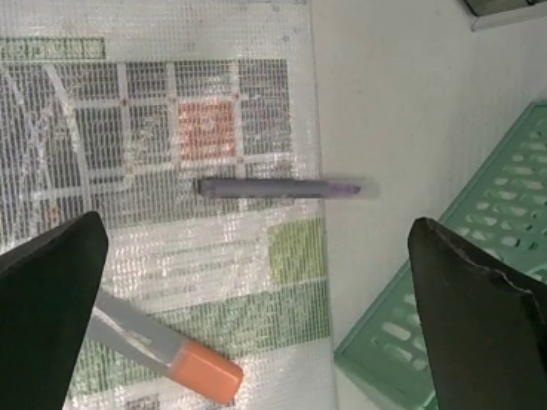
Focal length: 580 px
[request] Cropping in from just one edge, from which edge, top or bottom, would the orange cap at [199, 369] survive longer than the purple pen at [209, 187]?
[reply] top
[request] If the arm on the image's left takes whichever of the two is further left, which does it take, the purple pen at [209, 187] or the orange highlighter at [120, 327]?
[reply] the orange highlighter
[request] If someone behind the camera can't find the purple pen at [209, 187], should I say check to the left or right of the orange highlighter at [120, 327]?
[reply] right
